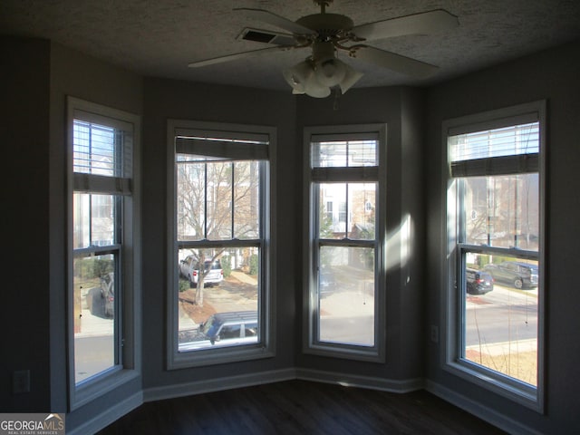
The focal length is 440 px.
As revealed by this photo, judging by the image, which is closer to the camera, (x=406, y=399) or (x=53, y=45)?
(x=53, y=45)

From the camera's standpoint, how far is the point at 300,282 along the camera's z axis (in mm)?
3992

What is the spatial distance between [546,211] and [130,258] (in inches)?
116

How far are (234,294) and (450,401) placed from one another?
6.48 ft

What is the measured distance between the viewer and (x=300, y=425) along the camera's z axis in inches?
125

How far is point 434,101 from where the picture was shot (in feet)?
12.3

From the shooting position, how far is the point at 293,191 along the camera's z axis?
4.00 metres

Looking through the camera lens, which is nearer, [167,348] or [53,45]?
[53,45]

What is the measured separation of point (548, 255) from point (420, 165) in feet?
4.35

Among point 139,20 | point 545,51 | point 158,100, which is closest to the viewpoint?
point 139,20

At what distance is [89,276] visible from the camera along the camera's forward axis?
3131mm

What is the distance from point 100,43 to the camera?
2.76 meters

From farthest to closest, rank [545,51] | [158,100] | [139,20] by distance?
[158,100] > [545,51] > [139,20]

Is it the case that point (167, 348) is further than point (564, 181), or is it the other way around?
point (167, 348)

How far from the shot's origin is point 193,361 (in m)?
3.68

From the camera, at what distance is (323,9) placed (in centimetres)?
192

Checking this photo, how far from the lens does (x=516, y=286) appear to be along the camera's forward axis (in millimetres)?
3115

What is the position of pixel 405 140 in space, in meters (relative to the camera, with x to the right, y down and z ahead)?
(0.98, -0.65, 3.77)

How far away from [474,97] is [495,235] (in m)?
1.05

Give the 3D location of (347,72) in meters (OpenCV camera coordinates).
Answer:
(0.24, -0.60, 1.83)

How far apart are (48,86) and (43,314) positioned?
4.57 ft

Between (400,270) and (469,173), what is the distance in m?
0.98

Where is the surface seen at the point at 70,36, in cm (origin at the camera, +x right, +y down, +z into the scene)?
(-131, -108, 265)
